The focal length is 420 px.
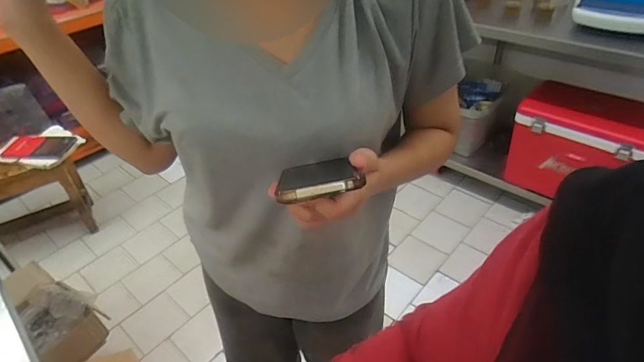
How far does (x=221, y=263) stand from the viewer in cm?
71.1

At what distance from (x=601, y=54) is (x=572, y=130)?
0.947ft

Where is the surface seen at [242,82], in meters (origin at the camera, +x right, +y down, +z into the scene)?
(-0.087, -0.107, 0.456)

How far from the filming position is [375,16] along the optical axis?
0.472m

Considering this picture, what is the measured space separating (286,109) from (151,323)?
152.0 centimetres

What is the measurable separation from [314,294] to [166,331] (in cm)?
122.8

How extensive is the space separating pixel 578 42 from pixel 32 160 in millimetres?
2187

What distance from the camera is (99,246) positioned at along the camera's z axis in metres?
2.101

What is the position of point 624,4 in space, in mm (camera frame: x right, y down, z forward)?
(1046, -608, 1453)

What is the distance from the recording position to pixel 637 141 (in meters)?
1.532

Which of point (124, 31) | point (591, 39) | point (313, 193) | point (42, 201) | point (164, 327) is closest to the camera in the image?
point (313, 193)

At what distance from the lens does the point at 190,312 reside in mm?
1718

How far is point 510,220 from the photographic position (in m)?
1.968

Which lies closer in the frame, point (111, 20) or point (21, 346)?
point (111, 20)

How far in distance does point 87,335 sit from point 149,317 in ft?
1.273

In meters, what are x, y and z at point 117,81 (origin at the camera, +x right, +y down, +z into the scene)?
(-0.276, -0.134, 0.568)

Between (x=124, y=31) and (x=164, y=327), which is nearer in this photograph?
(x=124, y=31)

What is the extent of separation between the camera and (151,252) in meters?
2.052

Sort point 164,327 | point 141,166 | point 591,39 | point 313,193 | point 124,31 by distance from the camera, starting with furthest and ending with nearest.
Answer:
point 164,327 → point 591,39 → point 141,166 → point 124,31 → point 313,193

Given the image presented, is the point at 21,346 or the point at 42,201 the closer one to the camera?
the point at 21,346

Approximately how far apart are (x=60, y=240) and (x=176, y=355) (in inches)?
38.98

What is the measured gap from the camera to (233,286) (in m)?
0.743

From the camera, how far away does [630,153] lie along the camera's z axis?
155.9cm
